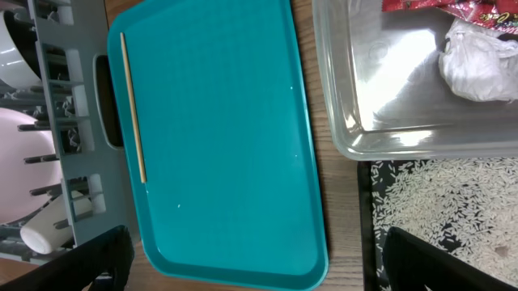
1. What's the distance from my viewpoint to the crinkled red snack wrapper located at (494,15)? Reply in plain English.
Depth: 7.6in.
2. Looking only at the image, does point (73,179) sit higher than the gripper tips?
Yes.
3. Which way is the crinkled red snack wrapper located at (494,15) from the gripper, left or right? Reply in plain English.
Looks like right.
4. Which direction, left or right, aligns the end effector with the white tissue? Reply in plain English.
Should be right.
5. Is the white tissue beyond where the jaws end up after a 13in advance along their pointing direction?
no
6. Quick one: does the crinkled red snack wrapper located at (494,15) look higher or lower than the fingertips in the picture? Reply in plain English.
In the picture, the crinkled red snack wrapper located at (494,15) appears higher than the fingertips.
